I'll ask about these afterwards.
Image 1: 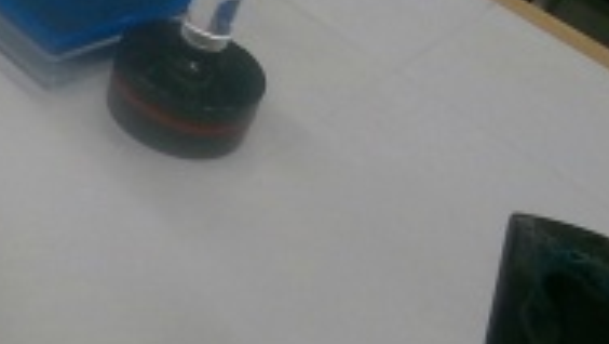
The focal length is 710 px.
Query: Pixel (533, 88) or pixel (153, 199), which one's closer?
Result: Pixel (153, 199).
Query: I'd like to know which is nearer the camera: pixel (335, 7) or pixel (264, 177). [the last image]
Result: Pixel (264, 177).
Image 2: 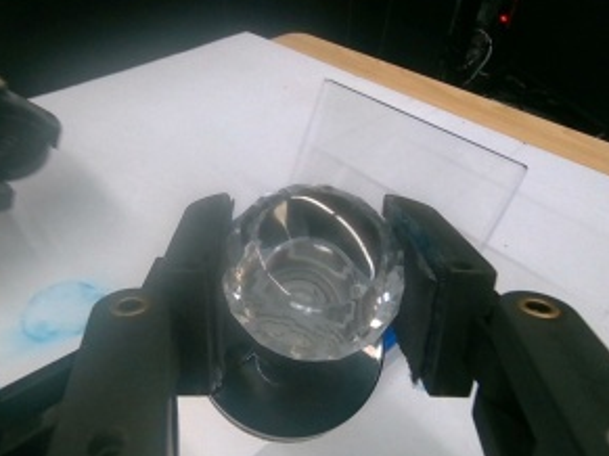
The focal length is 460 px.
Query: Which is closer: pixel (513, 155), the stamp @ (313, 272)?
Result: The stamp @ (313, 272).
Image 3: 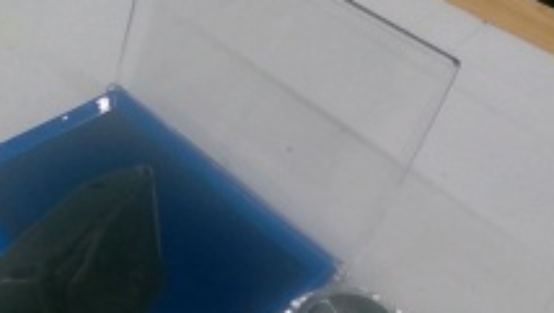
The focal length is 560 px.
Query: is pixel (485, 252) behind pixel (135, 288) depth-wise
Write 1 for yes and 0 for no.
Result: 1
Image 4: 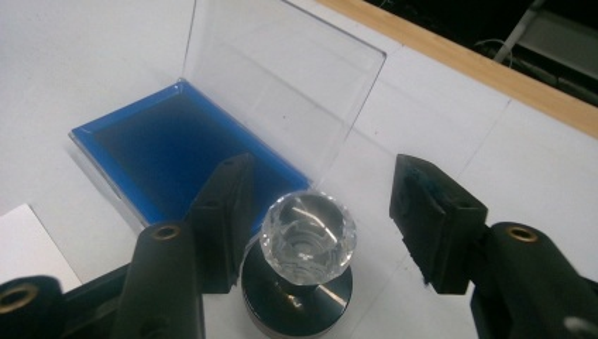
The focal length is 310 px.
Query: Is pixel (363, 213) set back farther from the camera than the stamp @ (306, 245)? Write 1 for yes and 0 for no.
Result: 1
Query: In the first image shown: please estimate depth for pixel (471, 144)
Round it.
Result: Approx. 32 cm.
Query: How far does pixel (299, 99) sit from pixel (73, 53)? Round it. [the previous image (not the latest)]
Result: Approx. 15 cm.
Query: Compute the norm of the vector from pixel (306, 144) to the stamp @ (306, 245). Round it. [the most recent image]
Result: Approx. 12 cm.
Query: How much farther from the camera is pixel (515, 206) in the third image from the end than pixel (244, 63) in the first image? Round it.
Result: 11 cm.
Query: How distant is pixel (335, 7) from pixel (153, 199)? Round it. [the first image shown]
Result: Approx. 19 cm.
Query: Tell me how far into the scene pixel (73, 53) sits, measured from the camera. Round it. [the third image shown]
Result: Approx. 30 cm.
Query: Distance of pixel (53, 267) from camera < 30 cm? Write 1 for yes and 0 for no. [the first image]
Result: 1
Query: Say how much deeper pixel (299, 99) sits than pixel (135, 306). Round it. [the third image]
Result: Approx. 12 cm.
